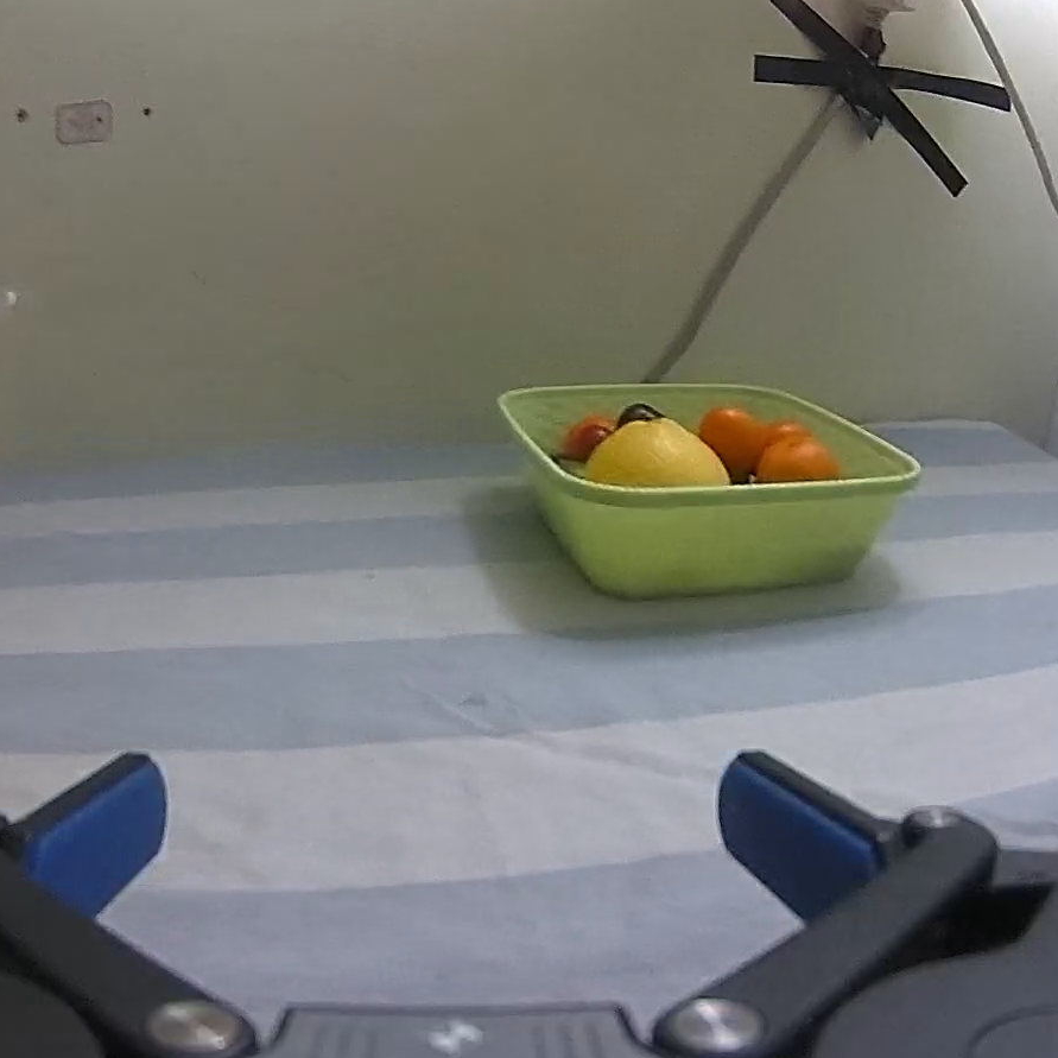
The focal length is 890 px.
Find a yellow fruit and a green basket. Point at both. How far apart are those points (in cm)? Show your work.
Yellow fruit: at (660, 451), depth ≈ 36.9 cm
Green basket: at (641, 542), depth ≈ 35.0 cm
Gap across the image ≈ 4.1 cm
Depth gap = 36.9 - 35.0 = 1.9 cm
Distance = √(gap across the image² + depth gap²) = √(4.1² + 1.9²) = 4.5 cm
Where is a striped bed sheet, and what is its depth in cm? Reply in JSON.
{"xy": [443, 767], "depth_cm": 27.8}
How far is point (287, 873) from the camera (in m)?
0.236
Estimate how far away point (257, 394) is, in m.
0.549
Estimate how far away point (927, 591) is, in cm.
37.6
